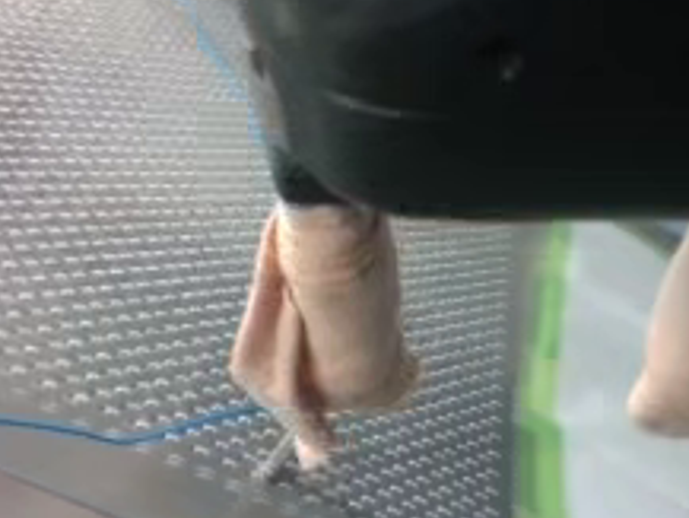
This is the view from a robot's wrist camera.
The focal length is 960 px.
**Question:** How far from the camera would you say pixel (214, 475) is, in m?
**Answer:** Close to 0.634 m.

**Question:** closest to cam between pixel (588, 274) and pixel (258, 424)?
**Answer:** It looks like pixel (258, 424) is nearer.

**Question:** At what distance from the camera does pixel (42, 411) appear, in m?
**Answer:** 0.612 m from the camera.

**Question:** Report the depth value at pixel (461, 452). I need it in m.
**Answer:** Looks like 0.754 m.

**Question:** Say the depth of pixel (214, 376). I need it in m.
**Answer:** 0.695 m from the camera.

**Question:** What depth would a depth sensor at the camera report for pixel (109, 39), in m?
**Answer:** Pixel (109, 39) sits about 0.938 m away.

